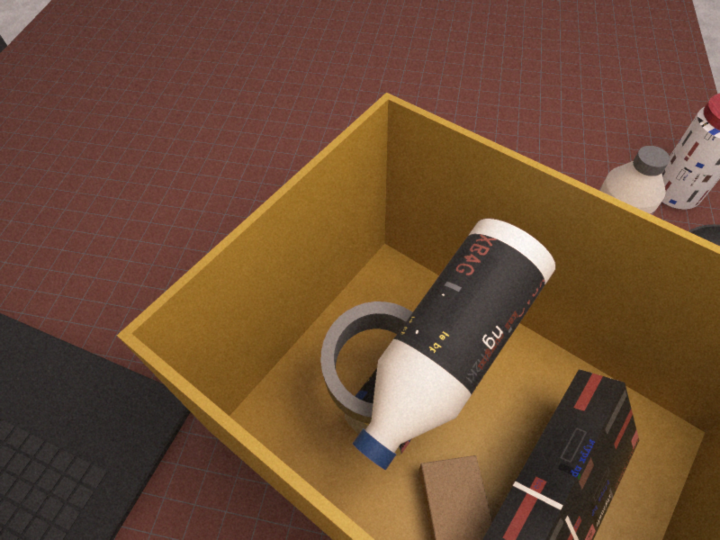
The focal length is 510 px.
Along the camera's viewing axis, the bottle @ x=454, y=336 is 0.352 m out.
Seen from the camera, the surface at x=709, y=379 lies at a depth of 0.445 m.
Weighing the surface at x=516, y=444 against the surface at x=455, y=539 for camera distance, the nearer is the surface at x=455, y=539.
The photo places the surface at x=615, y=450 at a depth of 0.437 m.
The distance between the lens and the surface at x=258, y=316 is 0.463 m.
Looking through the camera, the surface at x=303, y=332 is about 0.568 m away.
Looking through the camera, the surface at x=78, y=525 is about 0.461 m away.
